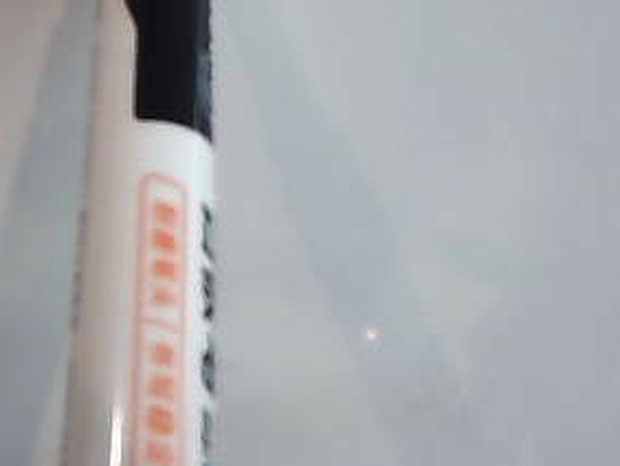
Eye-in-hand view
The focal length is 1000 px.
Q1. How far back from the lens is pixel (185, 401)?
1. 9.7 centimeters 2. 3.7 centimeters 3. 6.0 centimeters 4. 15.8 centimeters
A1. 1

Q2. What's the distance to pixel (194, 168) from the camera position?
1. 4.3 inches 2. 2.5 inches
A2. 1

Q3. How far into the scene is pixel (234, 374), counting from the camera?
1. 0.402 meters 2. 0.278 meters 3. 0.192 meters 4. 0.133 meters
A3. 3

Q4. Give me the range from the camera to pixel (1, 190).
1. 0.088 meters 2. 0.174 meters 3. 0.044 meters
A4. 2

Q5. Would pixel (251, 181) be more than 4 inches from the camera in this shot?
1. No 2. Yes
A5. 2

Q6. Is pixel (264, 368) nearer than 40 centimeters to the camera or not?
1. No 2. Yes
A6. 2

